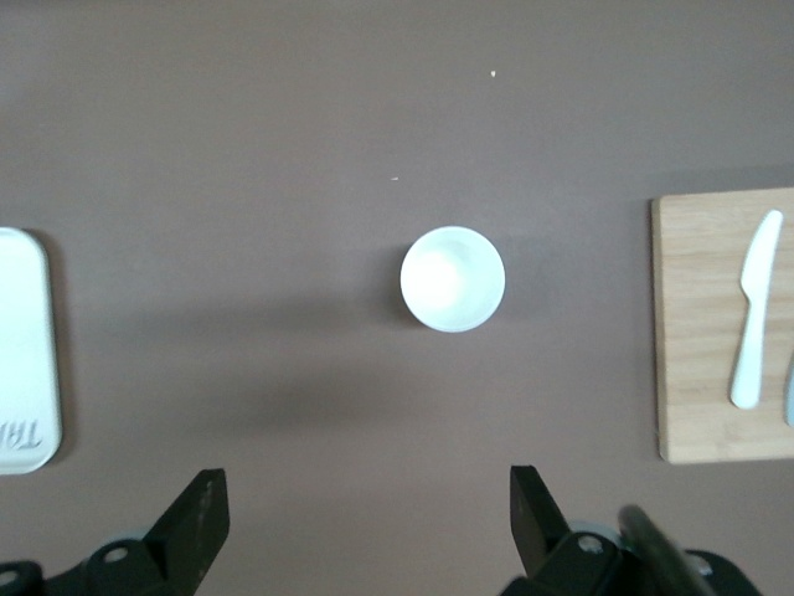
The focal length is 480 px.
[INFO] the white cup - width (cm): 7.8
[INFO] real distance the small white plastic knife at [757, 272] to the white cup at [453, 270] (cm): 26.7
